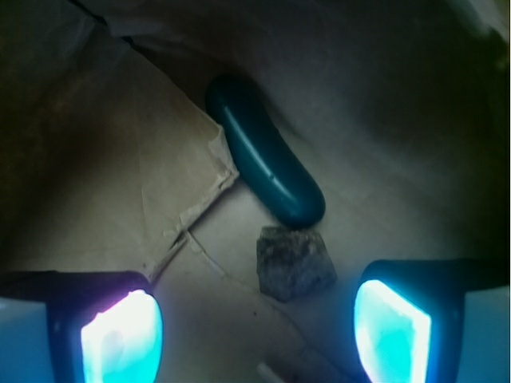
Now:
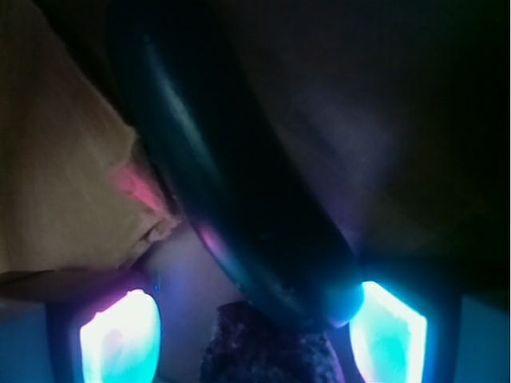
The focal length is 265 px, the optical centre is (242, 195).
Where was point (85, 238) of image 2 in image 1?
[185, 194]
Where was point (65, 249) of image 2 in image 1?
[174, 201]
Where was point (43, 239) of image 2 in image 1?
[161, 197]
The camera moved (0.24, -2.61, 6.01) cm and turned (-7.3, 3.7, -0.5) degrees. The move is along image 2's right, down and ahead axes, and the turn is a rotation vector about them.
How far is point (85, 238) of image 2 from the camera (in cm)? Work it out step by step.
Same point in image 1: (185, 194)
Lens distortion: small
Without the rotation = (185, 194) rotated by (7.3, -3.7, 0.5) degrees = (166, 159)
Parallax in x = 166 - 85 = 81 px
Pixels from centre = 166 - 242 = -76 px
Depth = (focal length * move right - pixels from centre * move ahead) / parallax = (265 * 0.24 - (-76) * 6.01) / 81 = (63.6 - (-456.76)) / 81 = 520.36 / 81 = 6.4 cm
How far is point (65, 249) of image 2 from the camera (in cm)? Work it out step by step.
Same point in image 1: (174, 201)
Lens distortion: too large to triangulate
Estimated depth ≈ 6.1 cm
